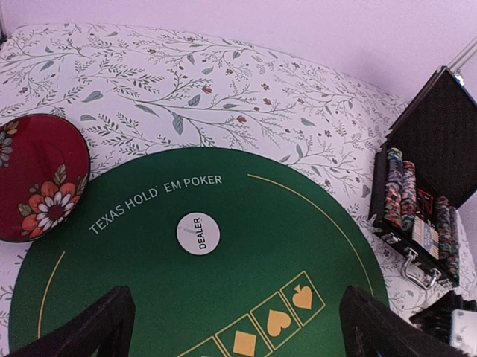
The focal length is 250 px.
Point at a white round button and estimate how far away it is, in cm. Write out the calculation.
Position in the image: (197, 230)
Opposite edges: (177, 233), (219, 233)
Apparent span = 219 - 177 = 42 px
Physical span ~ 4.6 cm
Depth = focal length * physical span / apparent span = 250 * 4.6 / 42 = 27.4 cm
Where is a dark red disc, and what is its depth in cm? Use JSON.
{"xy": [43, 150], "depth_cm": 23.6}
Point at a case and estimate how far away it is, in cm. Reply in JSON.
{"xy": [434, 133], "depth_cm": 41.5}
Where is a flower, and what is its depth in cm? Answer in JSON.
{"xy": [54, 204], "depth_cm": 21.6}
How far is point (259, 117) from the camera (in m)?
0.39
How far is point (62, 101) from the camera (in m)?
0.28
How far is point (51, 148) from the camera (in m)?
0.24
